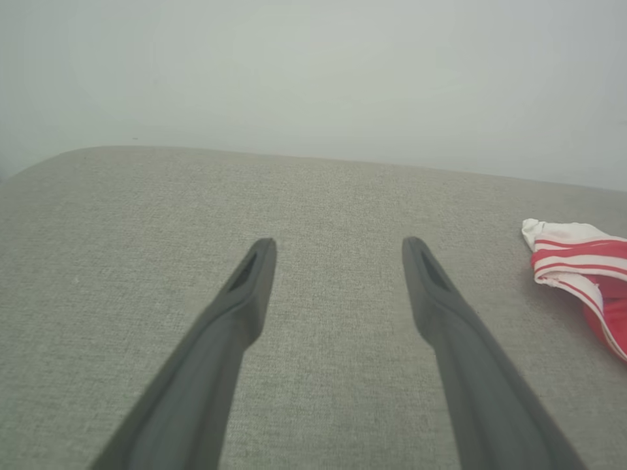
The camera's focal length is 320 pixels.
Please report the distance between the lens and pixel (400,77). Around 0.513 m.
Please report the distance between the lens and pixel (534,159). Around 0.573 m.
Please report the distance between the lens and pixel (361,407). Around 0.178 m.
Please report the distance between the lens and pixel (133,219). Around 0.303 m.
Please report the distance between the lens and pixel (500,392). Around 0.055 m.
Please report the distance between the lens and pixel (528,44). Around 0.462 m.
